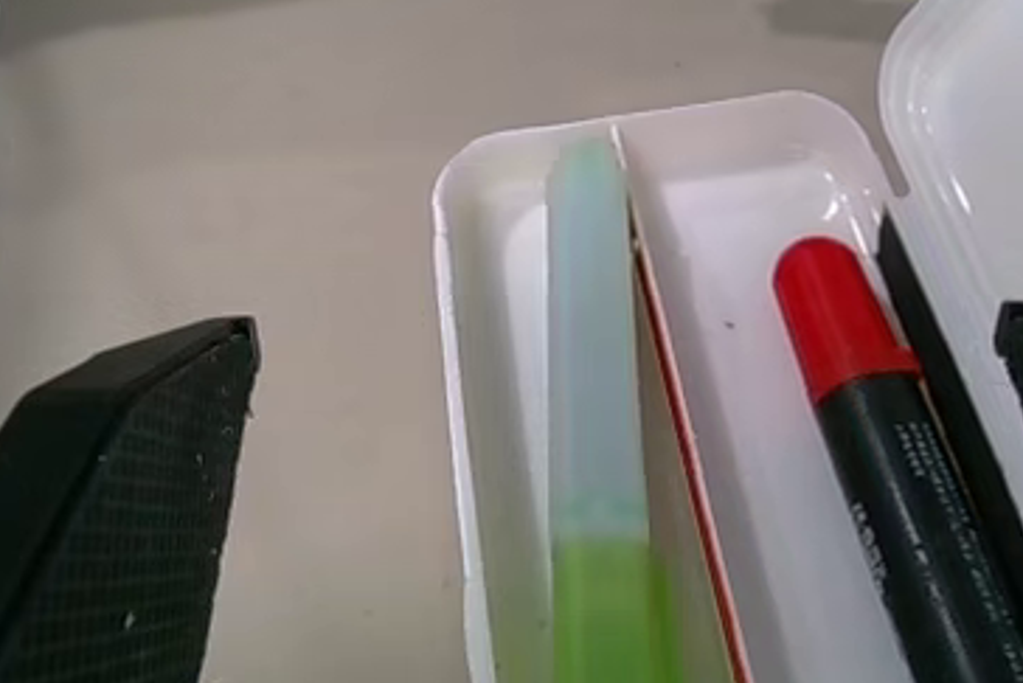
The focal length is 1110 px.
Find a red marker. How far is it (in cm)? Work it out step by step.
Pixel: (917, 462)
Edge pixels: (888, 611), (995, 569)
Apparent size = sqrt((995 - 888)^2 + (611 - 569)^2) = 115 px
Real size: about 1.7 cm
Distance from the camera = focal length * real size / apparent size = 1110 * 1.7 / 115 = 16.4 cm
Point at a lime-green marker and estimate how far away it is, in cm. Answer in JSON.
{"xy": [605, 569], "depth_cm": 16.5}
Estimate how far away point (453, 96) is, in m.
0.256
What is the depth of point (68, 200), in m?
0.243
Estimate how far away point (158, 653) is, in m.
0.077
